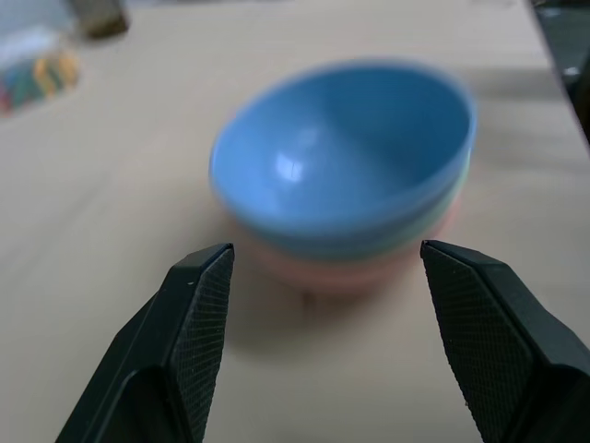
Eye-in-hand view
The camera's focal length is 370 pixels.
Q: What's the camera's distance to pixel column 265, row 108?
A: It's roughly 23.9 centimetres from the lens.
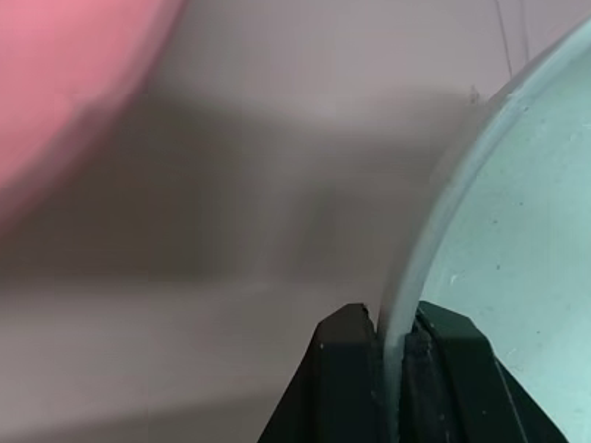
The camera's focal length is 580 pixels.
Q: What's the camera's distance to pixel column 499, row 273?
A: It's roughly 11.3 centimetres from the lens.
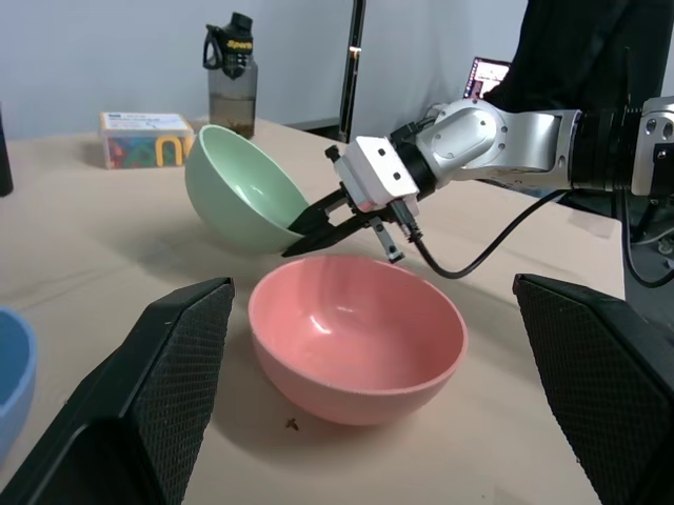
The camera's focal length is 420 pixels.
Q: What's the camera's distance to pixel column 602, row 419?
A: It's roughly 6.9 centimetres from the lens.
